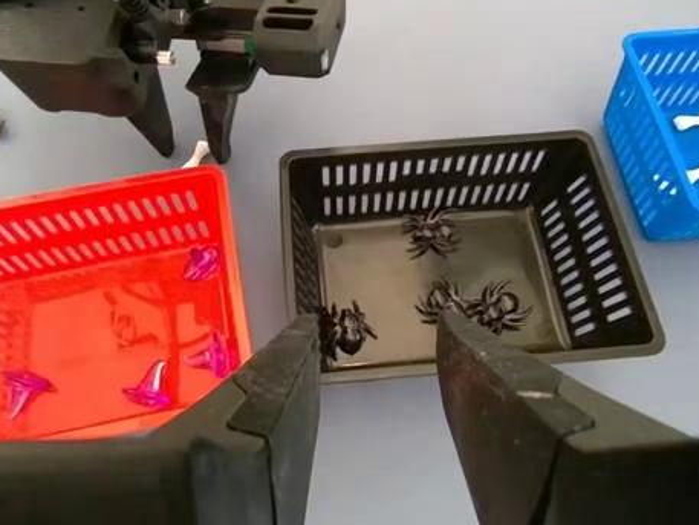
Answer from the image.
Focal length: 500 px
The 3D distance between the black tray at (462, 254) and the spot at (13, 427) comes to 9.7 inches.
Depth comparison of the spot at (184, 147) and the black spider at (343, 326): the farther is the spot at (184, 147).
The 3D distance between the spot at (81, 461) and the black spider at (343, 326) comes to 8.9 inches.
Seen from the camera, of the black tray at (462, 254) and the spot at (81, 461) the further one is the black tray at (462, 254).
